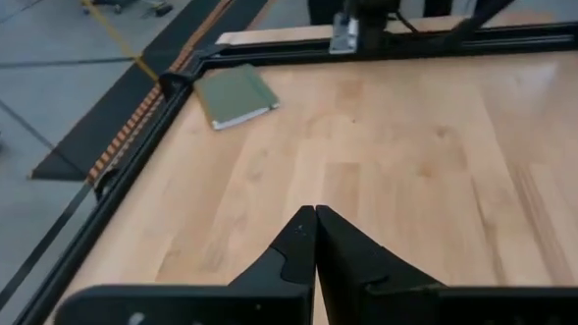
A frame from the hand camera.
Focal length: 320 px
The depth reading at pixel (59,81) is 2.77 metres.
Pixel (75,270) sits 0.40 metres from the camera.
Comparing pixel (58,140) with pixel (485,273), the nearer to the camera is pixel (485,273).
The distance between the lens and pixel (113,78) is 2.65 metres.
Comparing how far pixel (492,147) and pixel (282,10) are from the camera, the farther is pixel (282,10).
